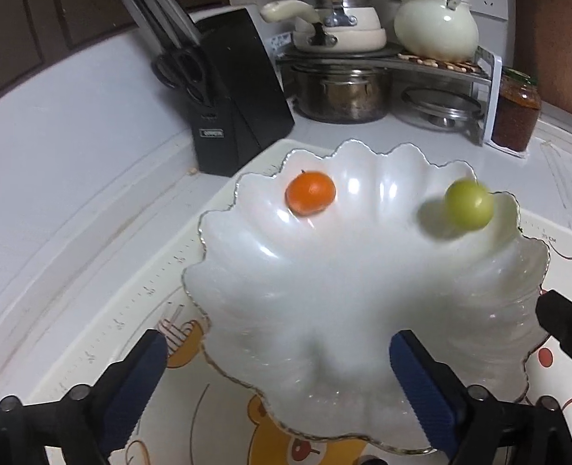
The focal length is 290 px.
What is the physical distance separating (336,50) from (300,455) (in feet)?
1.76

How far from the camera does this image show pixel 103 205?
0.34m

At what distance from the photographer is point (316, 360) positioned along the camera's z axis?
0.20m

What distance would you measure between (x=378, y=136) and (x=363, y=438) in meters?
0.45

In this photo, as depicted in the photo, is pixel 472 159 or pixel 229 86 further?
pixel 472 159

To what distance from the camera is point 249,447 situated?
0.16 meters

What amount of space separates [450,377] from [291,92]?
56.4 cm

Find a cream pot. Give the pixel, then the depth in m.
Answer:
(436, 25), 0.337 m

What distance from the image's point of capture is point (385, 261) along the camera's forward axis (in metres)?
0.26

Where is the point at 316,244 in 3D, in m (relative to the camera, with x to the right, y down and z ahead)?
(0.030, 0.012, 0.282)

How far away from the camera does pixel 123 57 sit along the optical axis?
29.1 centimetres

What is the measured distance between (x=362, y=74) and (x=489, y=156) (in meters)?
0.26

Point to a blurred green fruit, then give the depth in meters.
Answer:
[468, 203], 0.215 meters

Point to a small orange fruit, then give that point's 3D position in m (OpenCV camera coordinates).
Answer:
(311, 193), at (0.024, -0.037, 0.275)

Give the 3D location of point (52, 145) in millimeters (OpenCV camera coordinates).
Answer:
(-277, -110, 253)

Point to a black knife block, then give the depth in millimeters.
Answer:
[234, 91], 338 millimeters

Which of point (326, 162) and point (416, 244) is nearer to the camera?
point (416, 244)

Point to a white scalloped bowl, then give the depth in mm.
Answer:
(328, 290), 246 mm

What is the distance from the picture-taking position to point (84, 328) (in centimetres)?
25.1

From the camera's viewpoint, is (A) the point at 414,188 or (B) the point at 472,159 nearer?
(A) the point at 414,188

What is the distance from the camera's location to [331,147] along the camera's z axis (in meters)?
0.45

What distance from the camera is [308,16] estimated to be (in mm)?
351
